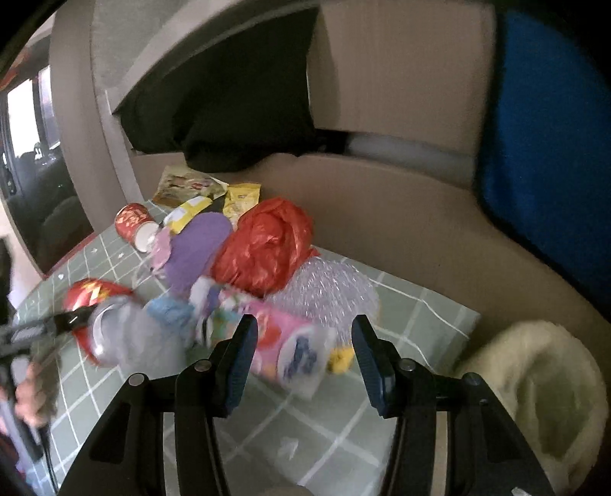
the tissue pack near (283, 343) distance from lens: 6.1 in
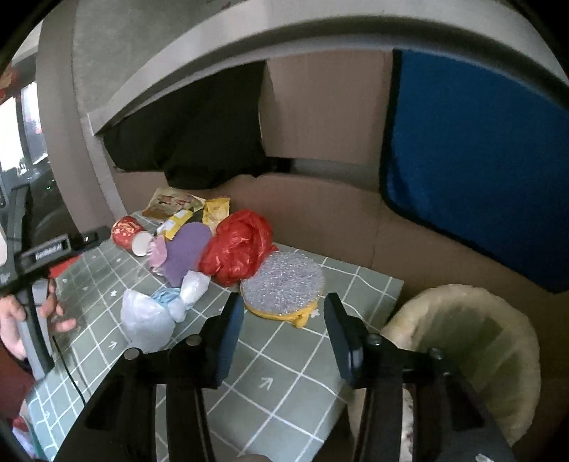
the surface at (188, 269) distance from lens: 10.8 in
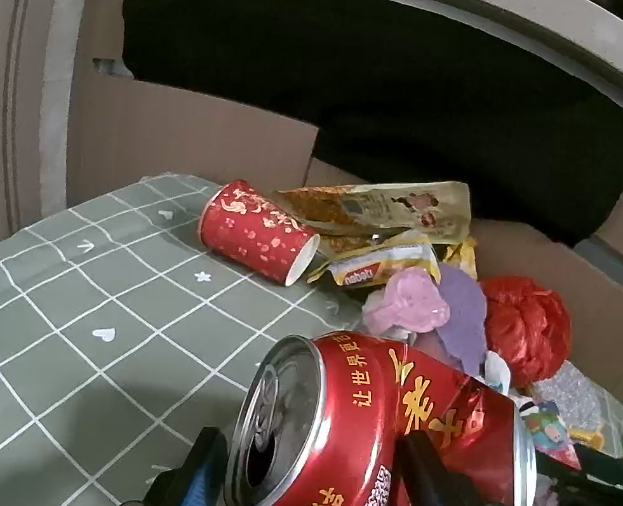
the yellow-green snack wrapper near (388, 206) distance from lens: 12.9 in
